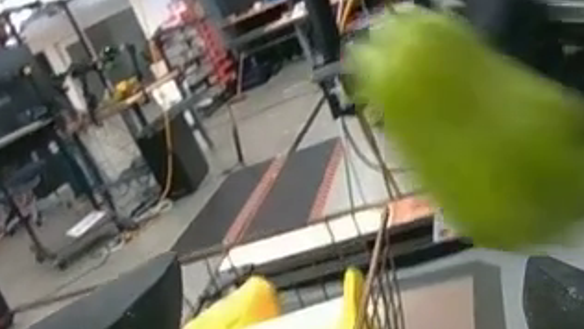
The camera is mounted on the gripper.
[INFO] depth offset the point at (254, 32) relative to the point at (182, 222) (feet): 4.6
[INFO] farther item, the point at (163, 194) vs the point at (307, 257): point at (163, 194)
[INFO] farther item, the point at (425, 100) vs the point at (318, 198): point at (318, 198)
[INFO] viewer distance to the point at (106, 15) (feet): 16.1
